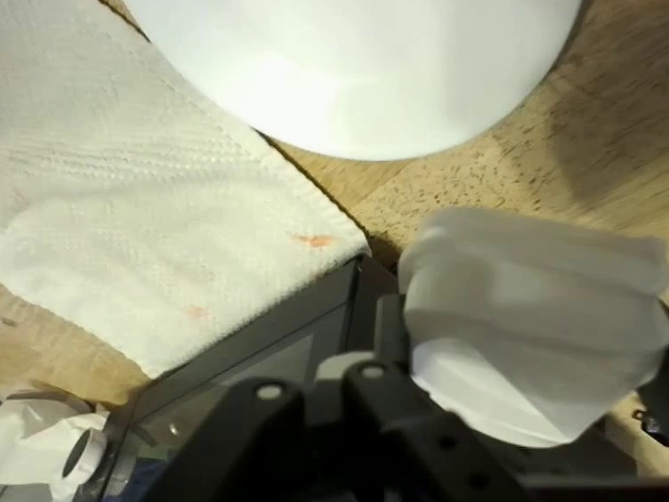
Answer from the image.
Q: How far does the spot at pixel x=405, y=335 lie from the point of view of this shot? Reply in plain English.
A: That's 140 mm.
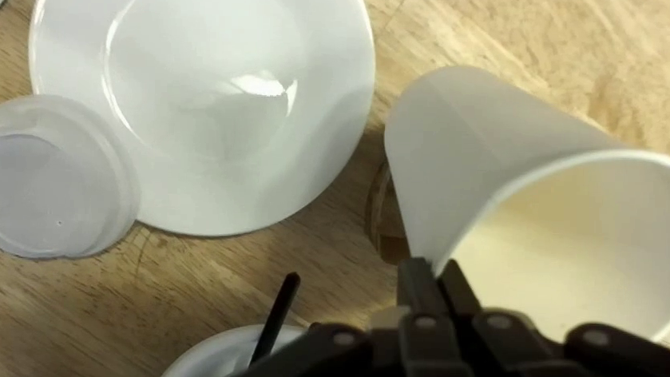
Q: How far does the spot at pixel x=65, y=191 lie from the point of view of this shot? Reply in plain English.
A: That's 284 mm.
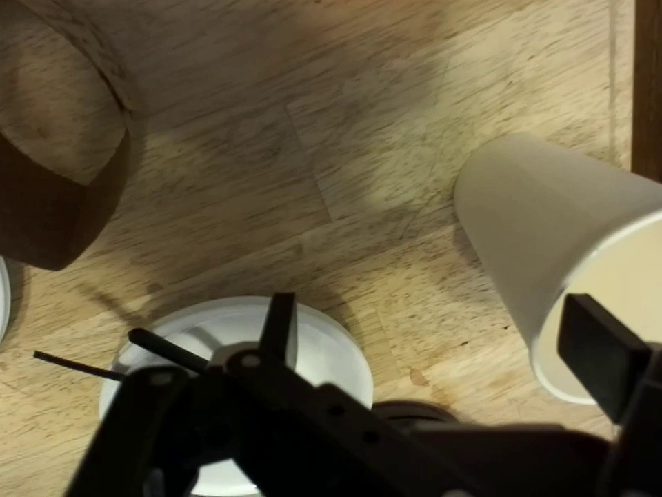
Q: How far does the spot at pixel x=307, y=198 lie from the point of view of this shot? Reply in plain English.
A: That's 254 mm.
